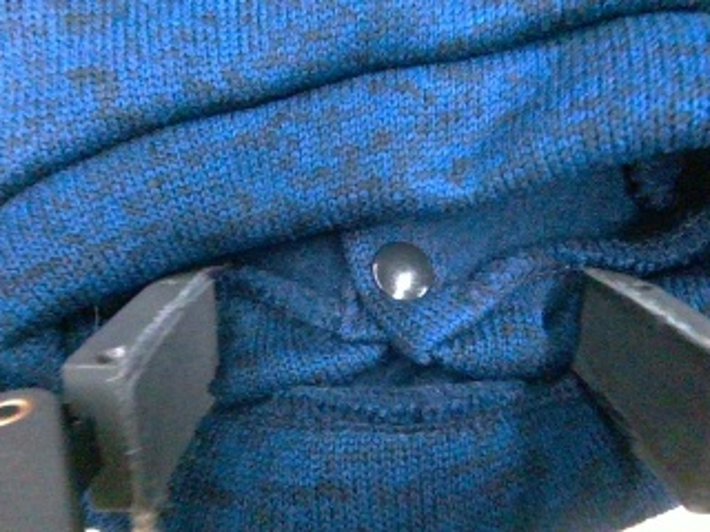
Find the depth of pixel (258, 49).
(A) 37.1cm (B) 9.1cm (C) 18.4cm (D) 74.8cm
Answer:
(B)
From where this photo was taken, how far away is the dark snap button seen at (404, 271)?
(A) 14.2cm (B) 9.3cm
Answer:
(B)
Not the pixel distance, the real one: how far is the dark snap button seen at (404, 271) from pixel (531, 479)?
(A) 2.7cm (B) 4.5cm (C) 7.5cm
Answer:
(B)
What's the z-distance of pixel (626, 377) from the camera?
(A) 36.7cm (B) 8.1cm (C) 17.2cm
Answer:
(B)
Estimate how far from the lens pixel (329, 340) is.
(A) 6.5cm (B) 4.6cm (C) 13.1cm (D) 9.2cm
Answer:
(D)
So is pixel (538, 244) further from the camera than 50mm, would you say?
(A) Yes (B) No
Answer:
(A)
